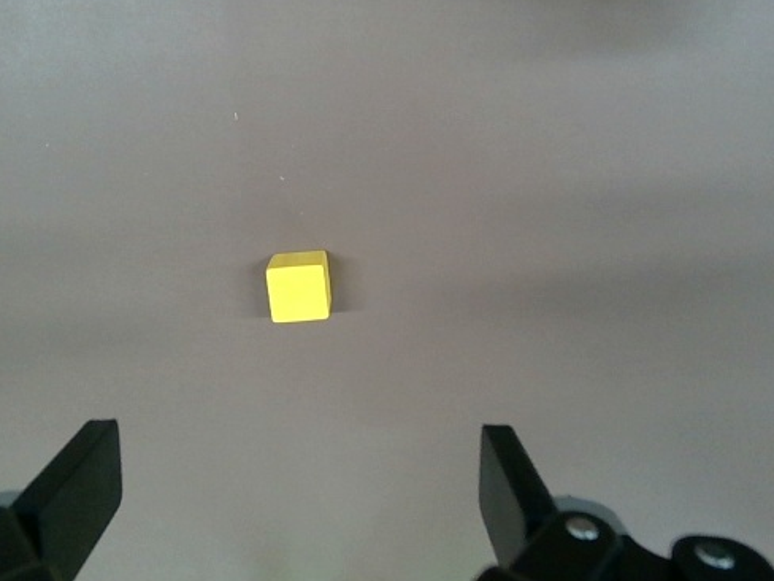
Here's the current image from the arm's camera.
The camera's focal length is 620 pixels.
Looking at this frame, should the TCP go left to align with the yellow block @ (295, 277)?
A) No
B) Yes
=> B)
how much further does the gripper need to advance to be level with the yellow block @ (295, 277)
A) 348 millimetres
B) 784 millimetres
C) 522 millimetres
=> A)
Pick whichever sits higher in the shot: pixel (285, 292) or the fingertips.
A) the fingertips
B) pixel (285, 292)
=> B)
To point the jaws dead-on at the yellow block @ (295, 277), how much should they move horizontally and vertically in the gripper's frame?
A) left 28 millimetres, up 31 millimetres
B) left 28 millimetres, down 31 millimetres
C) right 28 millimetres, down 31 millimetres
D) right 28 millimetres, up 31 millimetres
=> B)
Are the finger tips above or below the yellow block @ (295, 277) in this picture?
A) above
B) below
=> B)
